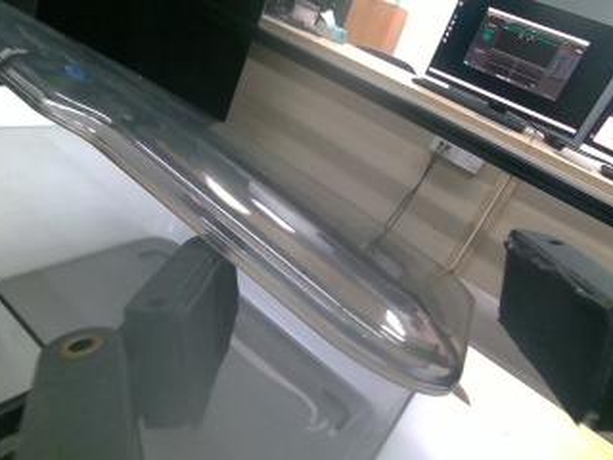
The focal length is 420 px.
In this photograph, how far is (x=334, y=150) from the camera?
1.53m

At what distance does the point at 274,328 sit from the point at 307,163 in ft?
4.44

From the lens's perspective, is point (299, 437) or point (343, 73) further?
point (343, 73)

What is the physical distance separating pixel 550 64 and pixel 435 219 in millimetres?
675

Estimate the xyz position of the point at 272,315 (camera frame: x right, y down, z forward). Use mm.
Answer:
(-24, 63, 308)

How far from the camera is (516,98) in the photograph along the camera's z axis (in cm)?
147.5

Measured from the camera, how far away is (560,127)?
141.0 cm

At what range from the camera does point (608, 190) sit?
3.644 feet

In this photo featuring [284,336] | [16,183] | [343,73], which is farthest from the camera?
[343,73]

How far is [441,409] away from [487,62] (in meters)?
1.54

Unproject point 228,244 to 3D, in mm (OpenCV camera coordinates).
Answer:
(-15, 3, 84)

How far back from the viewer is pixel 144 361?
64 millimetres

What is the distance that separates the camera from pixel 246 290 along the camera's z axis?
32.3 cm

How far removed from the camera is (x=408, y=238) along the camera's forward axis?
1474 mm

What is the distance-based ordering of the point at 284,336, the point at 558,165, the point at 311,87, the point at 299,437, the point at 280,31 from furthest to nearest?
the point at 311,87
the point at 280,31
the point at 558,165
the point at 284,336
the point at 299,437

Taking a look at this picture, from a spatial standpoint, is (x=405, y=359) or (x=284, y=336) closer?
(x=405, y=359)

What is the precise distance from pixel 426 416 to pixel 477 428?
0.132 ft

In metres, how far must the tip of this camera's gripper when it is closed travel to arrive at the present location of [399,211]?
1.37

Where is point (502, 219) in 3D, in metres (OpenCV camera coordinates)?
(0.631, -0.034, 1.297)

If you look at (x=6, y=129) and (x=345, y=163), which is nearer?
(x=6, y=129)

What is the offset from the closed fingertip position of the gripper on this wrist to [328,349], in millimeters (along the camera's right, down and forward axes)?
(0, 78, 182)

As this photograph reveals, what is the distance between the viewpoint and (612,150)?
132.7cm

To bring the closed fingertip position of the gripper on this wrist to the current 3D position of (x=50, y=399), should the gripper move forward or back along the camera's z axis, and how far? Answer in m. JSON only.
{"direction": "back", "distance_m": 0.059}

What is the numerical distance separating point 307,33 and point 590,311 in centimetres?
173.4

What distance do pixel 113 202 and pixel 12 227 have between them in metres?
0.08

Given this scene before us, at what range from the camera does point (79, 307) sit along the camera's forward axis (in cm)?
26.1

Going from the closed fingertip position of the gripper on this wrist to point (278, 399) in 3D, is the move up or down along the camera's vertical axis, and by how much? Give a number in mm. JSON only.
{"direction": "down", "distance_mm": 94}
